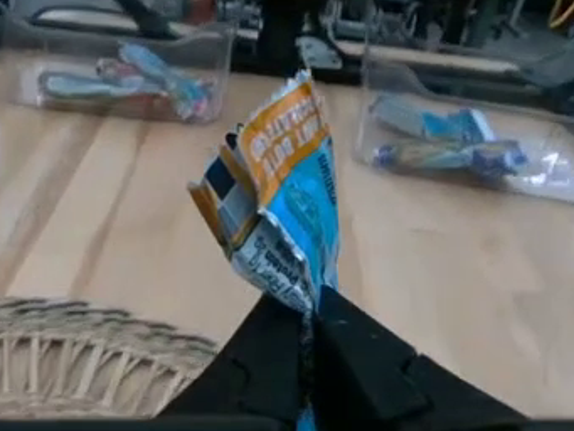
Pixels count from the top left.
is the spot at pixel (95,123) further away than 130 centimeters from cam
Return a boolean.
False
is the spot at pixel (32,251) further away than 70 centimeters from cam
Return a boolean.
False
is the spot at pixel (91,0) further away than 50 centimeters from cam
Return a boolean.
True
